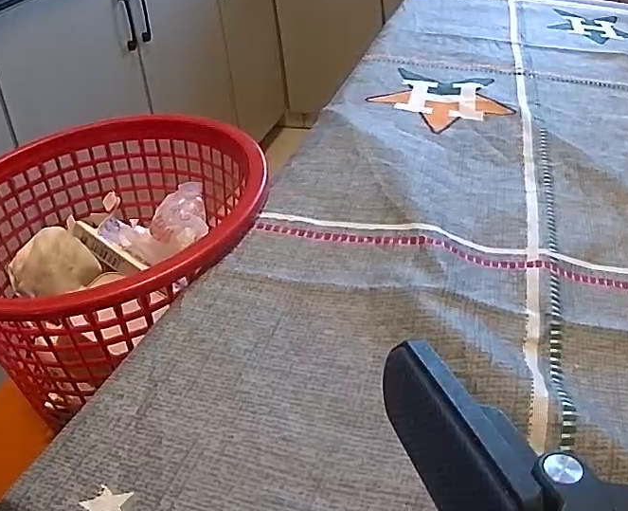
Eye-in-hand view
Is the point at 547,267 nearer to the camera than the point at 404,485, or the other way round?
point at 404,485
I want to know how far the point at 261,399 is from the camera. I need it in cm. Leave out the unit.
19.3
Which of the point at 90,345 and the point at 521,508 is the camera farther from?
point at 90,345
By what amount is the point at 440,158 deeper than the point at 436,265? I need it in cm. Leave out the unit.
7.5
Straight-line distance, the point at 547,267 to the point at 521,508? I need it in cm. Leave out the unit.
18.9
